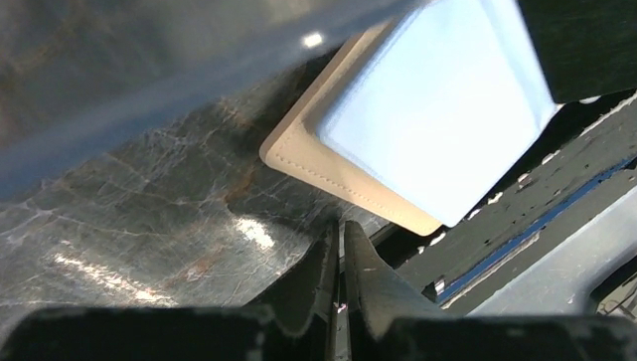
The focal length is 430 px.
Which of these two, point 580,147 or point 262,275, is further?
point 580,147

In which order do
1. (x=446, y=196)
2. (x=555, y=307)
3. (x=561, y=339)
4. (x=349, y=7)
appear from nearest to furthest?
(x=561, y=339) < (x=349, y=7) < (x=446, y=196) < (x=555, y=307)

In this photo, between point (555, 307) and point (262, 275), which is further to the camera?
point (555, 307)

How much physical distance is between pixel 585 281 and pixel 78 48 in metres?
0.468

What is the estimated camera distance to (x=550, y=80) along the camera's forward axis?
0.137m

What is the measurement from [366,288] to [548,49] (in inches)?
3.71

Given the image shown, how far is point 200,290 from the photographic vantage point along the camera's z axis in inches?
5.49

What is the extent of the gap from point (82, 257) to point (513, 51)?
129 millimetres

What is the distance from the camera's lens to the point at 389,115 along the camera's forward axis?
112 mm

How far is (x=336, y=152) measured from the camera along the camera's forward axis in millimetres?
110

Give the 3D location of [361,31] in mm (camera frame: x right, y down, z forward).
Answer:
(10, -35, 100)

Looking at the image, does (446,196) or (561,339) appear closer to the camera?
(561,339)

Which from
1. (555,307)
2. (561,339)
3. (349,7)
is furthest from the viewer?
(555,307)

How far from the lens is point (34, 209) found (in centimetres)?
9.5

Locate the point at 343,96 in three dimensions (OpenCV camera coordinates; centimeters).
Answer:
(0.6, -2.0, 10.2)

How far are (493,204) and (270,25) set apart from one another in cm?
15.0

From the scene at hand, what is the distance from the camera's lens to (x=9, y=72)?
7.6 centimetres

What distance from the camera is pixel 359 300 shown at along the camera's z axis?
3.22 inches

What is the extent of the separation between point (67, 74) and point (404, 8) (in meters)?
0.071

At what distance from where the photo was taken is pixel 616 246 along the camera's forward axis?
1.248ft

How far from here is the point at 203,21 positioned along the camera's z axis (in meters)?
0.085

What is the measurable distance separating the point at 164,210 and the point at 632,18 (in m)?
0.135

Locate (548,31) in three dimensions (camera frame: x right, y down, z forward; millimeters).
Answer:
(67, -44, 121)
